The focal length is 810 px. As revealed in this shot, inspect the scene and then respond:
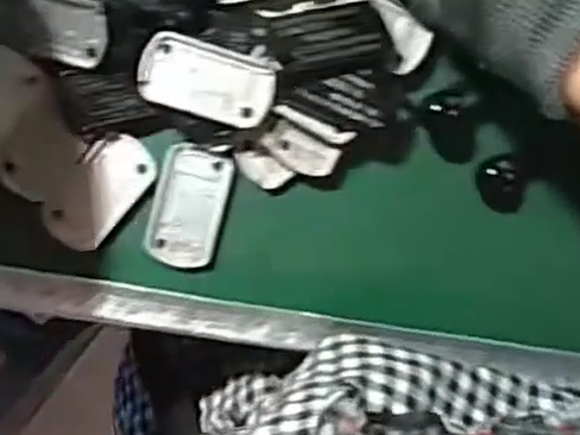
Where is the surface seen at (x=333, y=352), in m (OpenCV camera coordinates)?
(0.017, 0.053, 0.320)

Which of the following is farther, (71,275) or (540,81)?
(71,275)

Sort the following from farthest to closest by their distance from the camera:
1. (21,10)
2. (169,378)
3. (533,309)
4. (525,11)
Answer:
(169,378) > (533,309) > (21,10) > (525,11)

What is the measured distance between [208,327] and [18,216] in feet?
0.31

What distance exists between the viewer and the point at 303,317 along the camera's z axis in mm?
359

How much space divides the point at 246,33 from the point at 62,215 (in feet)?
0.36

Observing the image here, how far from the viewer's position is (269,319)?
0.36 m

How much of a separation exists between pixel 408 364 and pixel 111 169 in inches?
5.92

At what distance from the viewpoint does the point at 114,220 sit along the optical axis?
353mm

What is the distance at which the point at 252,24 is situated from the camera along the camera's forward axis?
13.32 inches

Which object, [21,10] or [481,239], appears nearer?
[21,10]

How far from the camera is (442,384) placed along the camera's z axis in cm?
31.3

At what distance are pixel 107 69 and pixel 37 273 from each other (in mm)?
95

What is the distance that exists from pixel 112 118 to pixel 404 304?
16.7 centimetres

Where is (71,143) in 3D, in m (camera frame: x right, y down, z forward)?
(-0.093, -0.032, 0.349)

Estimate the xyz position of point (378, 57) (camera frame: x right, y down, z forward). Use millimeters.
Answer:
(37, -67, 341)

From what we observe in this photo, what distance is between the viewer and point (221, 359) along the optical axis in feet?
1.47

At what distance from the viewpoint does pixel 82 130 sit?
343mm

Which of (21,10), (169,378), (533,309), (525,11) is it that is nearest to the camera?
(525,11)

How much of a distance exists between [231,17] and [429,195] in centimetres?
13.0

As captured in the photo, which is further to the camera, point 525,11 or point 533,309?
point 533,309

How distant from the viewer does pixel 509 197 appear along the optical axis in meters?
0.35

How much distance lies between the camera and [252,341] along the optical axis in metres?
0.36
